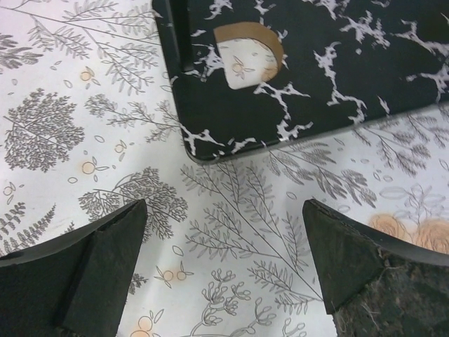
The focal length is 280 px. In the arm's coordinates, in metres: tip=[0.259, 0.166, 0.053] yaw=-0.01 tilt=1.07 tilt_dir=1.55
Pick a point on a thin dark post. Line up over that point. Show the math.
Thin dark post: pixel (178, 19)
Spot straight below the gripper: (225, 211)
Gap right in the picture ≈ -0.026 m
Gap up in the picture ≈ 0.096 m
Picture right, in the arm's axes = (cos(yaw), sin(yaw)) = (cos(-0.01), sin(-0.01)) = (1.000, -0.010)
Picture up, in the arm's axes = (-sin(yaw), cos(yaw)) = (0.010, 1.000)
Move = gap right × picture right + gap up × picture up = -0.026 × (1.000, -0.010) + 0.096 × (0.010, 1.000) = (-0.025, 0.096) m
Target = tip + move = (0.259, 0.166) + (-0.025, 0.096) = (0.234, 0.262) m
Distance to move = √((-0.025)² + 0.096²) = 0.099 m
Lined up before the move (within 0.02 m)? 0.099 ≥ 0.02, so no
